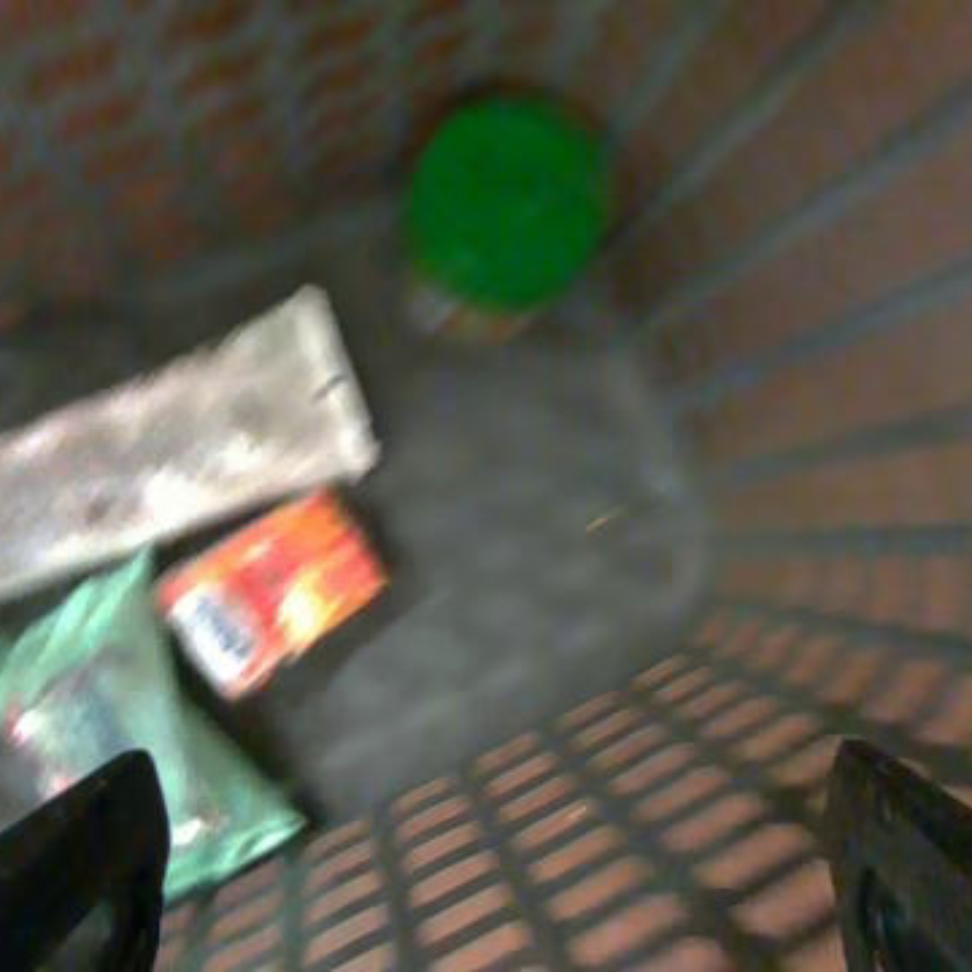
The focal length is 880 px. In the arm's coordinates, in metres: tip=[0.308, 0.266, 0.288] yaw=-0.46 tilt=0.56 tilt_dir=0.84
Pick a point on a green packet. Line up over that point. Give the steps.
Green packet: at (76, 692)
Spot straight below the gripper: (388, 622)
Error right in the picture ~ -0.114 m
Error up in the picture ~ -0.025 m
Picture right, in the arm's axes = (cos(yaw), sin(yaw)) = (cos(-0.46), sin(-0.46)) = (0.896, -0.444)
Picture up, in the arm's axes = (-sin(yaw), cos(yaw)) = (0.444, 0.896)
Move = error right * picture right + error up * picture up = -0.114 * (0.896, -0.444) + (-0.025) * (0.444, 0.896) = (-0.113, 0.028) m
Target = tip + move = (0.308, 0.266) + (-0.113, 0.028) = (0.195, 0.294) m
Distance to move = sqrt((-0.113)**2 + 0.028**2) = 0.116 m
Lined up before moving (within 0.02 m)? 0.116 >= 0.02, so no
